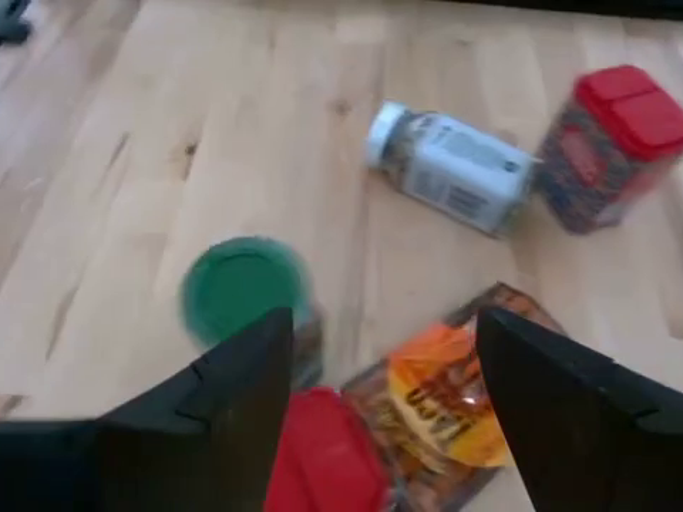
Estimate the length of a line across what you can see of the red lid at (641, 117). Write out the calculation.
Physical size ≈ 6.2 cm
Opposite edges: (599, 71), (675, 154)
Size in the image = √((675 - 599)² + (154 - 71)²) = 113 px
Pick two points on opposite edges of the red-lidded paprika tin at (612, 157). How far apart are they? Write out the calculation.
Physical size ≈ 6.7 cm
Opposite edges: (565, 108), (646, 191)
Size in the image = √((646 - 565)² + (191 - 108)²) = 116 px
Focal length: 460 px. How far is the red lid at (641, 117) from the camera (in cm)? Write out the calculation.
Depth = focal length · physical size / size in the image = 460 · 6.2 / 113 = 25.2 cm
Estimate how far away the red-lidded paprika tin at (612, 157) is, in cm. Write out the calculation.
Depth = focal length · physical size / size in the image = 460 · 6.7 / 116 = 26.6 cm
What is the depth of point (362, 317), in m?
0.27
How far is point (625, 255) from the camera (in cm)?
29.8
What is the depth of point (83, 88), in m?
0.35
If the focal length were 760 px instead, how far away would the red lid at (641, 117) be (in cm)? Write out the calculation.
Depth = focal length · physical size / size in the image = 760 · 6.2 / 113 = 41.7 cm
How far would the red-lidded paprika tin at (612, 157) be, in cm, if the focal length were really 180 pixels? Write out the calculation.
Depth = focal length · physical size / size in the image = 180 · 6.7 / 116 = 10.4 cm
